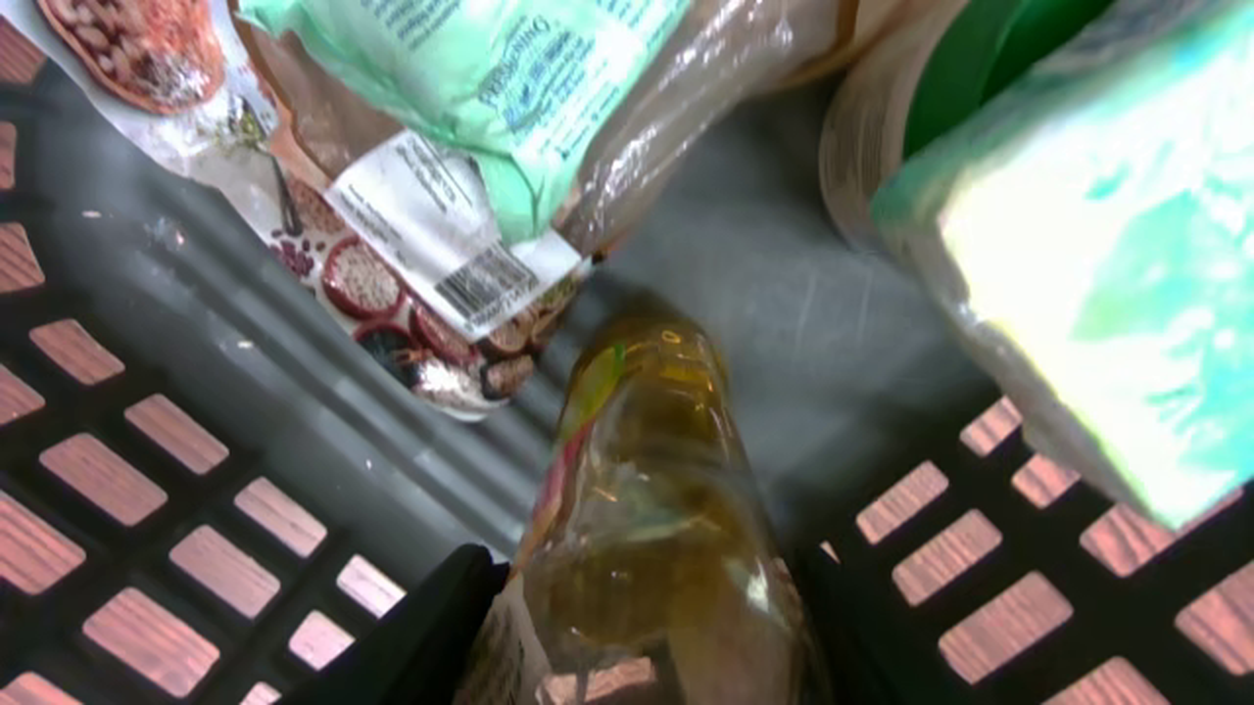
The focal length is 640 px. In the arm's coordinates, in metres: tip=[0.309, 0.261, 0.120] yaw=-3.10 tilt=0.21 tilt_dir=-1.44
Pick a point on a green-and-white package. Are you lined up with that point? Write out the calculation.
Green-and-white package: at (1098, 255)
Spot straight below the gripper: (632, 383)
Offset right in the image ~ 0.052 m
Offset up in the image ~ 0.051 m
Image right, in the arm's axes = (cos(yaw), sin(yaw)) = (cos(-3.10), sin(-3.10)) = (-0.999, -0.042)
Image up, in the arm's axes = (-sin(yaw), cos(yaw)) = (0.042, -0.999)
Move = offset right * image right + offset up * image up = 0.052 * (-0.999, -0.042) + 0.051 * (0.042, -0.999) = (-0.050, -0.053) m
New position = tip + move = (0.309, 0.261) + (-0.050, -0.053) = (0.259, 0.208) m
Distance to move = sqrt((-0.050)**2 + (-0.053)**2) = 0.073 m
Lined up (within 0.02 m)? 0.073 >= 0.02, so no
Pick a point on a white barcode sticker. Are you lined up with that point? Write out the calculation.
White barcode sticker: at (481, 275)
Spot straight below the gripper: (632, 383)
Offset right in the image ~ -0.035 m
Offset up in the image ~ 0.038 m
Image right, in the arm's axes = (cos(yaw), sin(yaw)) = (cos(-3.10), sin(-3.10)) = (-0.999, -0.042)
Image up, in the arm's axes = (-sin(yaw), cos(yaw)) = (0.042, -0.999)
Move = offset right * image right + offset up * image up = -0.035 * (-0.999, -0.042) + 0.038 * (0.042, -0.999) = (0.037, -0.036) m
New position = tip + move = (0.309, 0.261) + (0.037, -0.036) = (0.346, 0.225) m
Distance to move = sqrt(0.037**2 + (-0.036)**2) = 0.052 m
Lined up (within 0.02 m)? 0.052 >= 0.02, so no
